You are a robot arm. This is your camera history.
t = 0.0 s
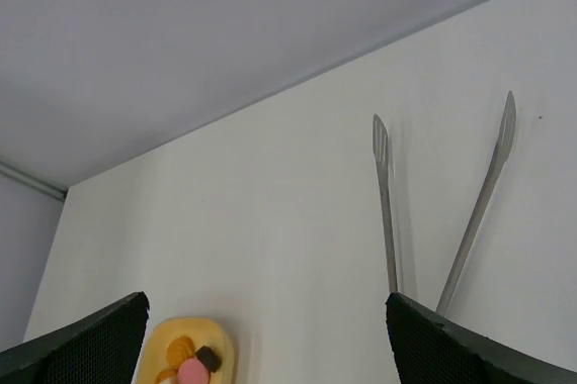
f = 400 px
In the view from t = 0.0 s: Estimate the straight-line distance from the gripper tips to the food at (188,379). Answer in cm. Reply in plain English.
36.4 centimeters, roughly.
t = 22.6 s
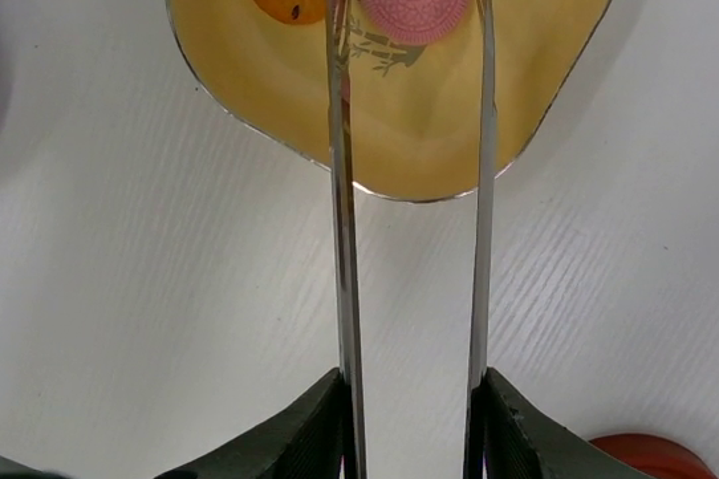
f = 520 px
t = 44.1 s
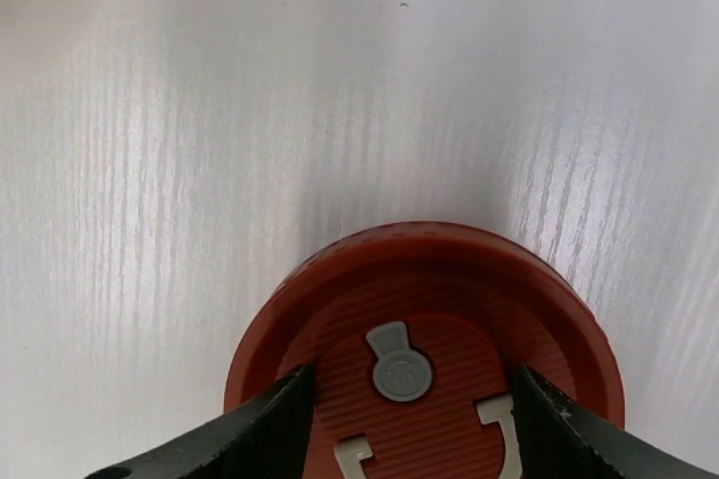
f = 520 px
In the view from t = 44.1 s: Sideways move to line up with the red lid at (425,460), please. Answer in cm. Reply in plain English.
That's 0.4 centimeters to the right.
